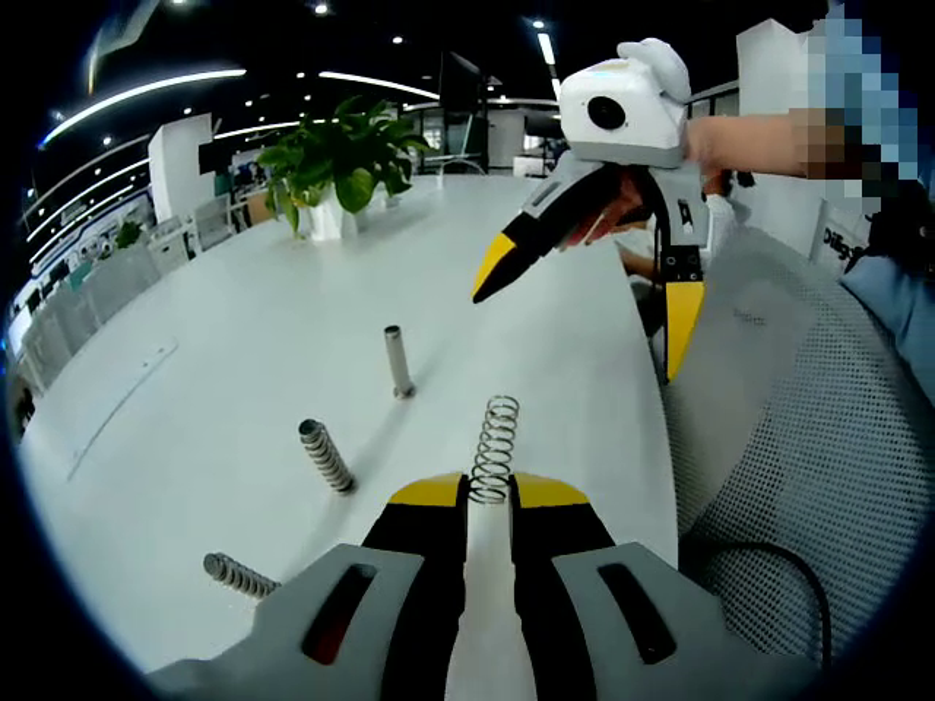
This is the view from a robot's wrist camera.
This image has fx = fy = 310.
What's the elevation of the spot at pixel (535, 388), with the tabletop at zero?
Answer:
Measured up from the tabletop, the spot at pixel (535, 388) is at 0.0 inches.
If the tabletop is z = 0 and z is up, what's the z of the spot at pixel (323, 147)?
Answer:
Measured up from the tabletop, the spot at pixel (323, 147) is at 8.0 inches.
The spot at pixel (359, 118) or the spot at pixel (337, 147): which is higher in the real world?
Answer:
The one that's higher is the spot at pixel (359, 118).
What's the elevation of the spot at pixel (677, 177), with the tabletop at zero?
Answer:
Measured up from the tabletop, the spot at pixel (677, 177) is at 6.7 inches.
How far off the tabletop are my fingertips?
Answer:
The fingertips are 2.2 inches off the tabletop.
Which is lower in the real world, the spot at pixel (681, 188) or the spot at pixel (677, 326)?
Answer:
The one that's lower is the spot at pixel (677, 326).
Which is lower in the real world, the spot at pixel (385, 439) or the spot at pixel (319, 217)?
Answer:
Of the spot at pixel (385, 439) and the spot at pixel (319, 217), the spot at pixel (385, 439) is lower.
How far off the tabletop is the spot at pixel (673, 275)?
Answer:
Measured up from the tabletop, the spot at pixel (673, 275) is at 4.4 inches.
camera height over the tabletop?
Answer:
The lens's height over the tabletop is 6.7 inches.
